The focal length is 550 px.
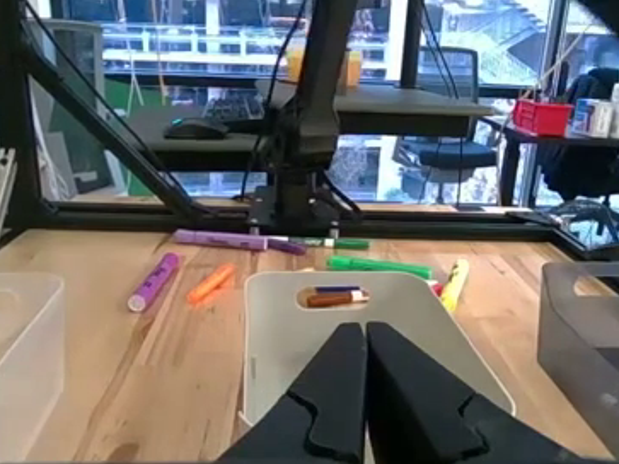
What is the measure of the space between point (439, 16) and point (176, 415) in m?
3.344

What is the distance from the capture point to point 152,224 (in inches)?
30.15

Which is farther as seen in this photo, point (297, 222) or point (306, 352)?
point (297, 222)

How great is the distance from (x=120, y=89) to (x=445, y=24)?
1.952 m

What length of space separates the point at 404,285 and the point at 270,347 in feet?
0.384

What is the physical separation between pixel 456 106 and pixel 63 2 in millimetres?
2854

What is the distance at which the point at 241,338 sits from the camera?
494 millimetres

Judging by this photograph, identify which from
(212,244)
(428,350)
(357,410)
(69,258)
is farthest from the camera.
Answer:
(212,244)

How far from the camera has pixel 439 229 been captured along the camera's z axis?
792 millimetres

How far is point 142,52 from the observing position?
328.7cm

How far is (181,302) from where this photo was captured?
55.6 centimetres

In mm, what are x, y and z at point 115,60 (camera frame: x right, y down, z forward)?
(-1145, -1009, 3294)

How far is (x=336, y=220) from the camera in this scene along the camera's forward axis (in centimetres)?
78.2

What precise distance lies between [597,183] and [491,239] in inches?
90.89

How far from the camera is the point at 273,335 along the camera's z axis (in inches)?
17.19

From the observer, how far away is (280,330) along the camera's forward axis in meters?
0.436

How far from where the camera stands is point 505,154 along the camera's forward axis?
291.7cm

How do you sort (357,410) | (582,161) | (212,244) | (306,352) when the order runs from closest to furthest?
(357,410), (306,352), (212,244), (582,161)

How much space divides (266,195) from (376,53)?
2427mm

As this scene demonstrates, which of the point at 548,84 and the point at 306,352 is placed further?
the point at 548,84

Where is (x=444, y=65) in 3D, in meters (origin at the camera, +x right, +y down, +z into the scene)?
(0.725, -0.890, 2.988)

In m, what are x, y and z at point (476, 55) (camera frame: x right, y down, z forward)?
(0.962, -1.011, 3.195)

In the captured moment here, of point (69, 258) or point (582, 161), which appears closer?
point (69, 258)
